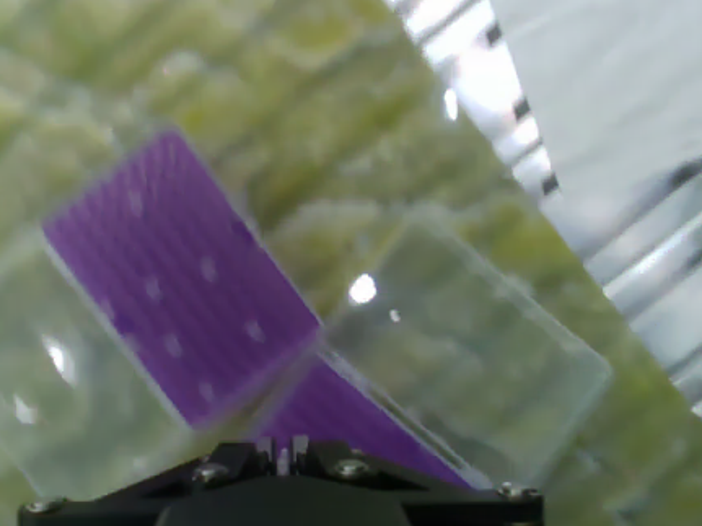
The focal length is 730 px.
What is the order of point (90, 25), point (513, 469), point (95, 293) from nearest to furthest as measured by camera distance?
point (95, 293) → point (90, 25) → point (513, 469)

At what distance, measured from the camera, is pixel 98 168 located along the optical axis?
0.382 metres

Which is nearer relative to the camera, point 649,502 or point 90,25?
point 90,25

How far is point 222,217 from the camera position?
34.4 centimetres

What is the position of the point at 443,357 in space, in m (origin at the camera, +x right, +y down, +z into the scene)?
(0.049, 0.051, 0.400)

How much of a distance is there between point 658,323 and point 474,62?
17.0 centimetres

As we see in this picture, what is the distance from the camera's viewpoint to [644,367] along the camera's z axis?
0.408 metres

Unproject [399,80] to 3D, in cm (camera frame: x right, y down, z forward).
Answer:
(2.6, -9.6, 39.0)

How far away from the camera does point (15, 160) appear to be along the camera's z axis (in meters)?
0.379

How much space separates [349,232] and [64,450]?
194 mm

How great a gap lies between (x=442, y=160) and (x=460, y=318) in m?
0.085

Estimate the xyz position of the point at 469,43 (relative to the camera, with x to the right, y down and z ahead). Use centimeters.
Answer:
(6.2, -11.6, 39.2)

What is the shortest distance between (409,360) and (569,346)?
0.279 feet

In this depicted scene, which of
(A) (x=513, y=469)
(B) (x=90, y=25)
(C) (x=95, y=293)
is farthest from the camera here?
(A) (x=513, y=469)

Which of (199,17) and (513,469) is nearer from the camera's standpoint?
(199,17)

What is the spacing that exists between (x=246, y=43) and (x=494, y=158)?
14.4cm

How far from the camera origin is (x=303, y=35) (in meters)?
0.385

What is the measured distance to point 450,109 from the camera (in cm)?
39.2

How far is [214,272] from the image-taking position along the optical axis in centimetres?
34.5

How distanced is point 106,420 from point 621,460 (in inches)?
10.90

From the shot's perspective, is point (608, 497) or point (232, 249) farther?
point (608, 497)

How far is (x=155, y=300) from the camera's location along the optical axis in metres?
0.343

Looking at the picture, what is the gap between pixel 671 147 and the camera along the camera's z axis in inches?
15.85
